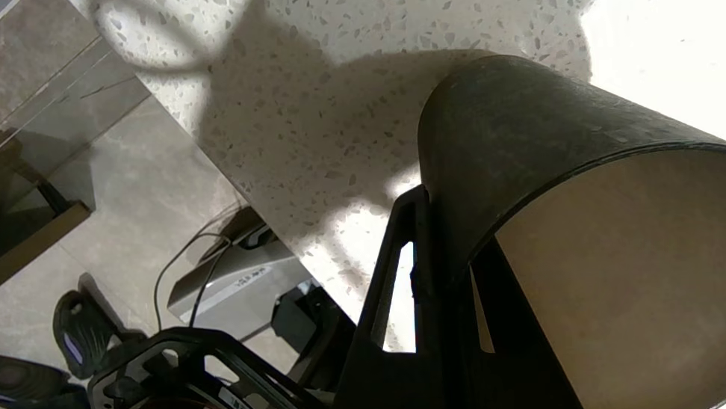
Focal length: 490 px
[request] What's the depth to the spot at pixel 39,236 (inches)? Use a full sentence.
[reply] From where the picture was taken, the spot at pixel 39,236 is about 44.1 inches away.
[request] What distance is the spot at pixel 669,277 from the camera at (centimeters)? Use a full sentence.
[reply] The camera sees the spot at pixel 669,277 at a depth of 13.0 centimeters.
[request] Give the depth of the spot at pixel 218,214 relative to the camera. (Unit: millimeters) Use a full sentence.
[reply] From the lens, the spot at pixel 218,214 is about 1250 millimeters away.
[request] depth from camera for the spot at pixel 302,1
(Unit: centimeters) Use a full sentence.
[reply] The distance between the lens and the spot at pixel 302,1 is 19.7 centimeters.
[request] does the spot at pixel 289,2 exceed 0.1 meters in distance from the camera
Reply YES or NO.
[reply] YES
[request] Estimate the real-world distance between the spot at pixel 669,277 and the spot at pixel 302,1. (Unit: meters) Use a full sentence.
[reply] The spot at pixel 669,277 and the spot at pixel 302,1 sit about 0.163 meters from each other.
